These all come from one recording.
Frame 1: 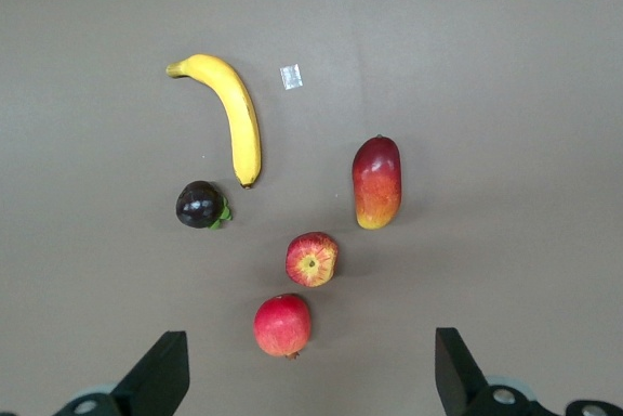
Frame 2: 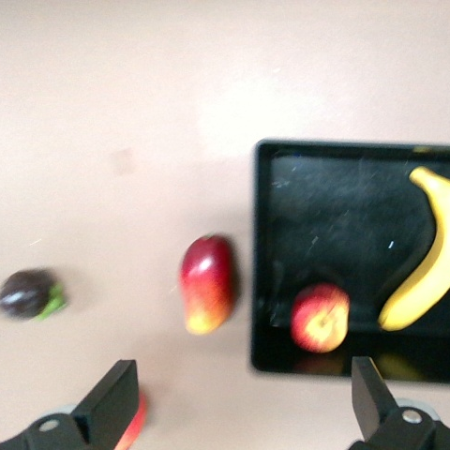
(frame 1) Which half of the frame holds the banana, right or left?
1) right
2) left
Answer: 2
